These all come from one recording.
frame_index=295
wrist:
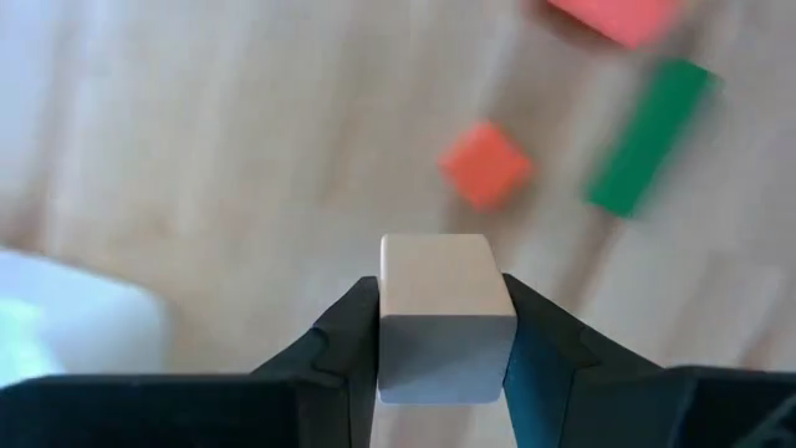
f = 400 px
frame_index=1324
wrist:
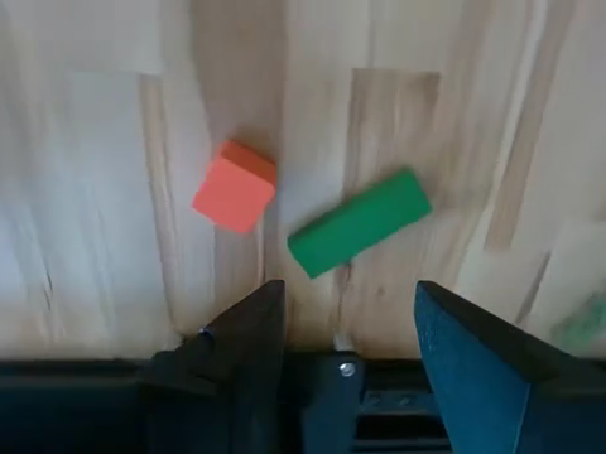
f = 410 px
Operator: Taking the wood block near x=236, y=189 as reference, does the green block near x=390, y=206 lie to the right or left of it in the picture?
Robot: Right
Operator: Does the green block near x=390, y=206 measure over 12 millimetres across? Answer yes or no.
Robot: Yes
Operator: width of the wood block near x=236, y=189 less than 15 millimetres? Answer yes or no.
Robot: No
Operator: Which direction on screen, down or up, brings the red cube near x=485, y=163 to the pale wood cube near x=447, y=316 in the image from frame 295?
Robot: Down
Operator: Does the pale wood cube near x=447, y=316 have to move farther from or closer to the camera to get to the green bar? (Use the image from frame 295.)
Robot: Farther
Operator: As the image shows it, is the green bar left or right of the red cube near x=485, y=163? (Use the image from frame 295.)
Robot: Right
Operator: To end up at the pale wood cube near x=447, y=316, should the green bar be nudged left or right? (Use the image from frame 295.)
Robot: Left
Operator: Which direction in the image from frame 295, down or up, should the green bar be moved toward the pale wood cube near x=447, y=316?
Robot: Down
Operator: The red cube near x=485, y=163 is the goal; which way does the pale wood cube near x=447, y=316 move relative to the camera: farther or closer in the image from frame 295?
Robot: Farther
